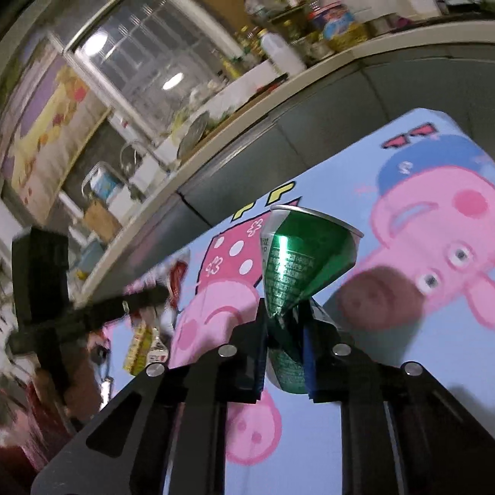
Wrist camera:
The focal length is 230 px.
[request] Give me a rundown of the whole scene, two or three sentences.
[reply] A black gripper is in the foreground over a light blue surface printed with pink cartoon pigs, with a crushed green metal can at its jaws. Another black gripper-like device is held up on the left. Behind them is a kitchen counter with a sink, bottles and other clutter, under a window.
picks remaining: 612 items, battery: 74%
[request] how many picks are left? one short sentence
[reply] There are 612 items left to pick.
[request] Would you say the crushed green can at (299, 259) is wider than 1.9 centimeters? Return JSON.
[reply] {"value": true}
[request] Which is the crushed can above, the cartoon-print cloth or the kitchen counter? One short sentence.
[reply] The crushed can is above the cartoon-print cloth.
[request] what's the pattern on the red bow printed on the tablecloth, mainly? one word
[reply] Dots
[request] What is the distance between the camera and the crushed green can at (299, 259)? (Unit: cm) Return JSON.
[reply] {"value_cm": 9.9}
